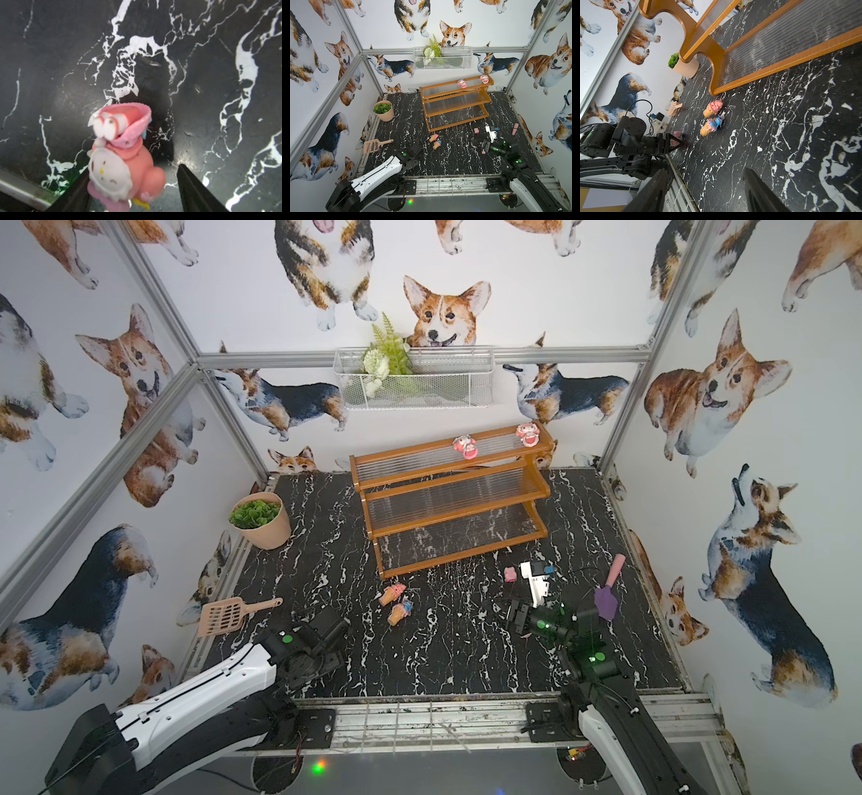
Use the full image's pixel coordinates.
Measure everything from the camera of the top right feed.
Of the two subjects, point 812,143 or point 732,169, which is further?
point 732,169

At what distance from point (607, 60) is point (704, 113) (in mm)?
597

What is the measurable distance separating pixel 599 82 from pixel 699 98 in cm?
52.0

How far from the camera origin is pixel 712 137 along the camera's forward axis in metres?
0.356

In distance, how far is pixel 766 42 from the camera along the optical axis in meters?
0.348

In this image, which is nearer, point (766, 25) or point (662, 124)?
point (766, 25)

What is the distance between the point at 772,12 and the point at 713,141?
0.404m

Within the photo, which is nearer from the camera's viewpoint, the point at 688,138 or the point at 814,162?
the point at 814,162

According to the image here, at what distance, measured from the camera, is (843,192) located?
0.506ft

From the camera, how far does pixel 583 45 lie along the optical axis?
0.488 m

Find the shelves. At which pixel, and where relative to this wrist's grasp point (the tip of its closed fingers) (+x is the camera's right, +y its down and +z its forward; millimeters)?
[797,56], offset (151, -136, 145)

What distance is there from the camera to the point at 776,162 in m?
0.214

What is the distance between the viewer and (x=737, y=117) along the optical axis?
31.7 centimetres

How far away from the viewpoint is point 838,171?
0.164 meters

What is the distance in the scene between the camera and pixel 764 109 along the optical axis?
271 mm

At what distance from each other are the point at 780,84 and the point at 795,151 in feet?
0.421

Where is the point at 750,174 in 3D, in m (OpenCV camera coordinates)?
(0.020, 0.045, 0.086)

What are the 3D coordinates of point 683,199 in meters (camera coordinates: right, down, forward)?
(-0.112, 0.258, 0.335)
